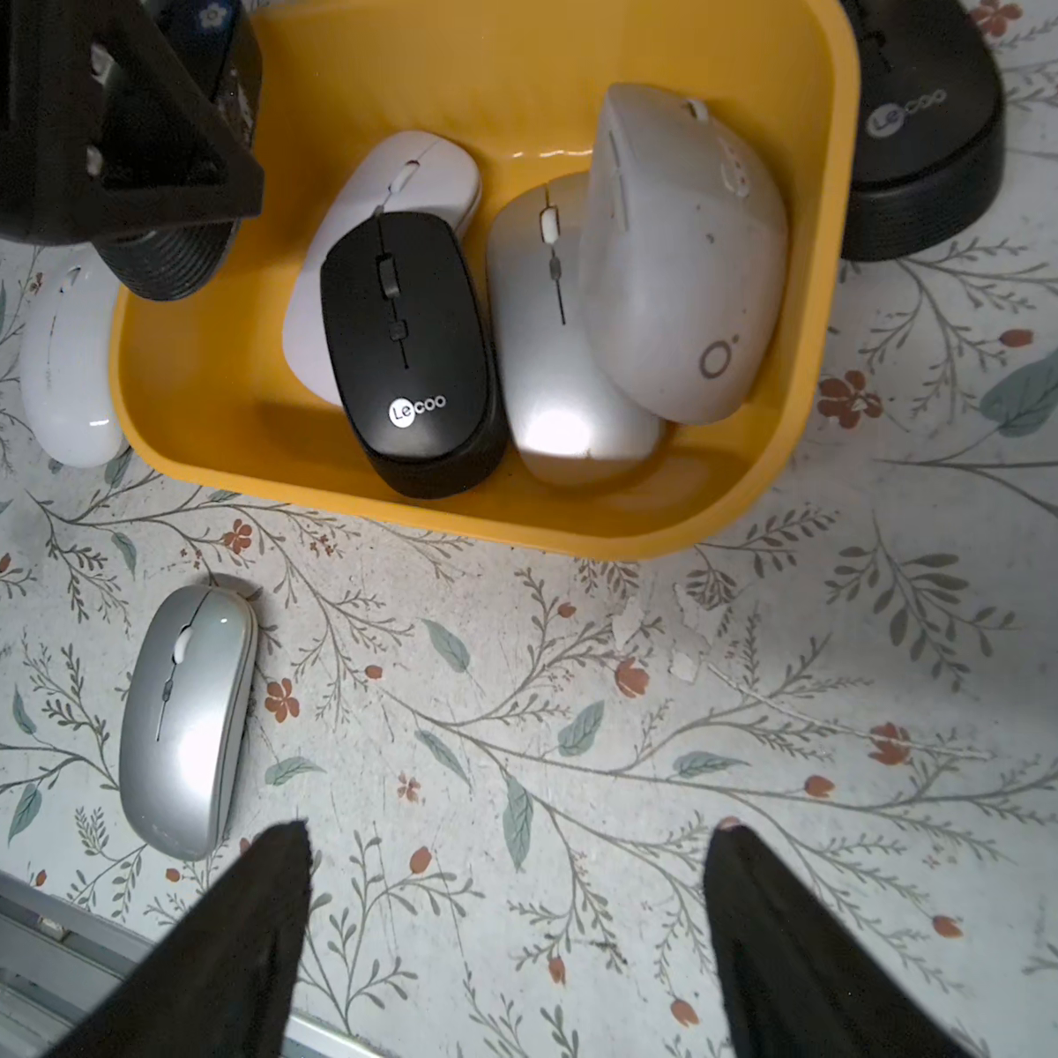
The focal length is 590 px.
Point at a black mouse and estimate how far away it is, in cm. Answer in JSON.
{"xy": [400, 310], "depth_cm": 21.4}
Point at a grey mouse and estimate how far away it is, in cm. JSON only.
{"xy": [182, 725], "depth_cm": 25.5}
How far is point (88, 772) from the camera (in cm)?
30.2
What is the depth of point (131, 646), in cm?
30.2
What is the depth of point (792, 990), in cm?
6.8
